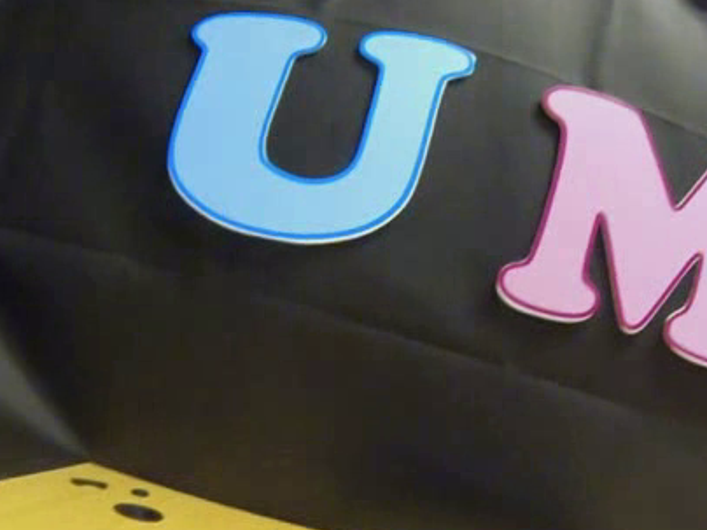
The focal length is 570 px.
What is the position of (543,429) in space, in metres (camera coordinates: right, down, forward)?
(0.205, 0.192, 0.548)

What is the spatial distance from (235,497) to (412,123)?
526 mm

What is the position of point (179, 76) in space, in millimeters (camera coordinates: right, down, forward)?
(-208, -276, 639)

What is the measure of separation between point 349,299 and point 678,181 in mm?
426

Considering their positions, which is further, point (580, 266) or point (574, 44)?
point (574, 44)

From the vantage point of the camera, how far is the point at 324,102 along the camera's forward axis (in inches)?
24.75

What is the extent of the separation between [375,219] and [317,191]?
71 mm

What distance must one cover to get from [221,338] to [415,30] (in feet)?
1.590

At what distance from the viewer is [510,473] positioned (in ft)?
1.786

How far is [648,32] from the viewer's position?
2.133 feet

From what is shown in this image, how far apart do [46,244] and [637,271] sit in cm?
68.1

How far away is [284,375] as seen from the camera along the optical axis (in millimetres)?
583

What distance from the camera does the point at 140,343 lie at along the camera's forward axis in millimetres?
600

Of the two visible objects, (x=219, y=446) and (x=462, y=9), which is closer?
(x=219, y=446)

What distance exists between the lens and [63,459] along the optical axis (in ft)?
1.976

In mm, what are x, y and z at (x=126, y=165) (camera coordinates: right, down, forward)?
(-263, -146, 622)

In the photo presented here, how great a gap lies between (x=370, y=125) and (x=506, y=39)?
0.230 meters

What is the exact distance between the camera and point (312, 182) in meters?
0.608

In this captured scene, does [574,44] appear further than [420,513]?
Yes

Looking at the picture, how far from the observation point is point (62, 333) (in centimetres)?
60.3

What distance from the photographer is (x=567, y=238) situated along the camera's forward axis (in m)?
0.580
